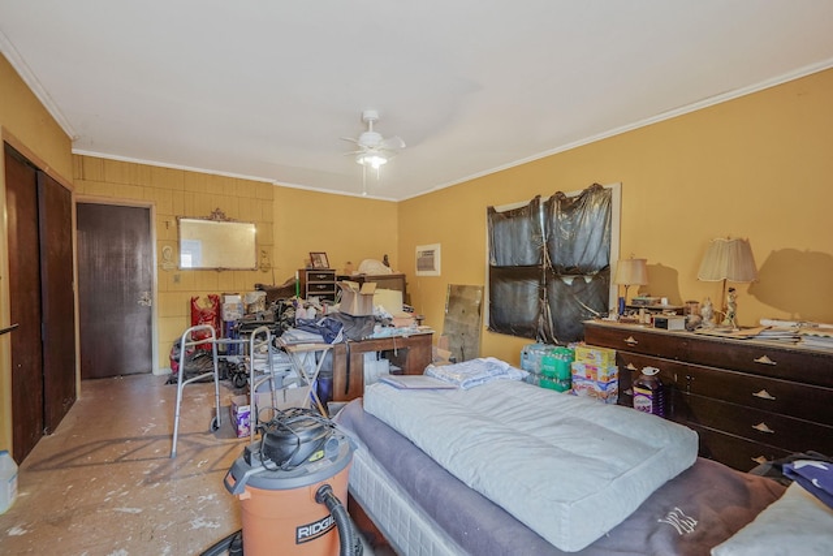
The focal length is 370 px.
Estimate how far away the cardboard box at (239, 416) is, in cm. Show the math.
Endpoints: (239, 395), (241, 438)
True size ~ 34.0 cm
Size in pixels = sqrt((241 - 239)**2 + (438 - 395)**2) = 43 px
Depth = focal length * true size / size in pixels = 370 * 34.0 / 43 = 292.6 cm
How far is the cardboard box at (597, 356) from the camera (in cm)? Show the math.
Endpoints: (574, 352), (616, 359)
True size ~ 37.1 cm
Size in pixels = sqrt((616 - 574)**2 + (359 - 352)**2) = 43 px
Depth = focal length * true size / size in pixels = 370 * 37.1 / 43 = 319.2 cm
